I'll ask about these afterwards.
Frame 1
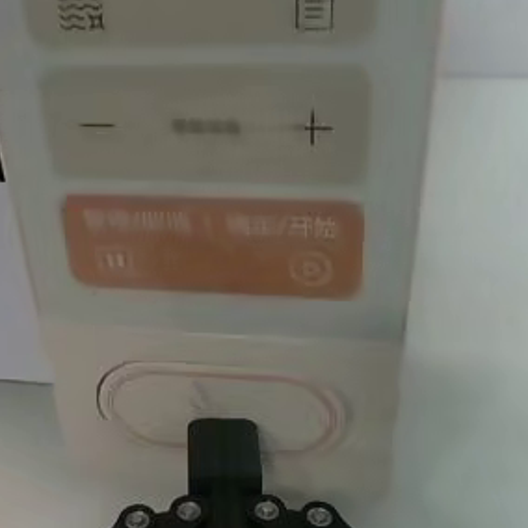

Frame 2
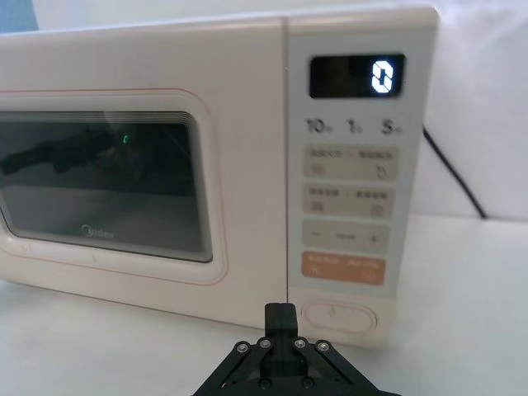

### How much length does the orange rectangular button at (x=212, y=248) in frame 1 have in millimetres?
~61 mm

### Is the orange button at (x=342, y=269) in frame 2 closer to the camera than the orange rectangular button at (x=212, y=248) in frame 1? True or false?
false

